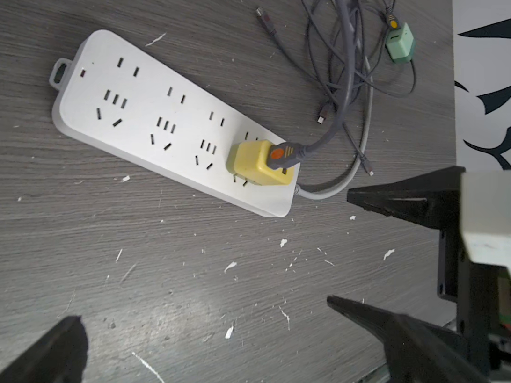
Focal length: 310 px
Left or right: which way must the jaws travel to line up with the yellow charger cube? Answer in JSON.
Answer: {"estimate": "right"}
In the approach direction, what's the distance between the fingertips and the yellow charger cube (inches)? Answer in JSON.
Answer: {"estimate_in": 6.8}
